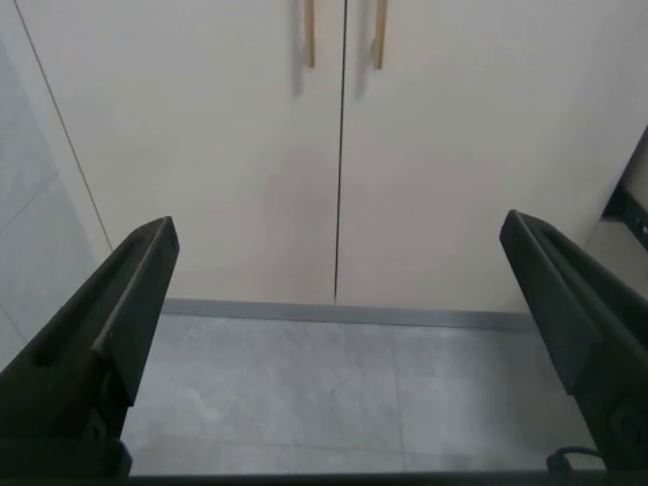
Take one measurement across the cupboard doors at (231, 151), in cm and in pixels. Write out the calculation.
True span ≈ 39.9 cm
Edge pixels: (73, 151), (339, 151)
Span in the image = 339 - 73 = 266 px
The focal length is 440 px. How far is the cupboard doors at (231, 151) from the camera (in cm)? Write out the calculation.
Depth = focal length * true span / span in the image = 440 * 39.9 / 266 = 66.0 cm
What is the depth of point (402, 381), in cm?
88.6
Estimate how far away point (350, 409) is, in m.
0.85
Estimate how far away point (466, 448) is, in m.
0.79
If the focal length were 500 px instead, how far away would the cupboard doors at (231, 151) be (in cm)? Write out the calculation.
Depth = focal length * true span / span in the image = 500 * 39.9 / 266 = 75.0 cm
